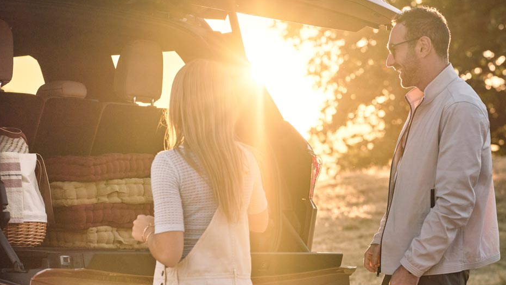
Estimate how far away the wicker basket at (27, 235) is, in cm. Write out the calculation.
Edge pixels: (3, 230), (46, 230)
True size: about 17.1 cm
Apparent size = 46 - 3 = 43 px
Focal length: about 990 px
Distance from the camera = focal length * true size / apparent size = 990 * 17.1 / 43 = 393.7 cm
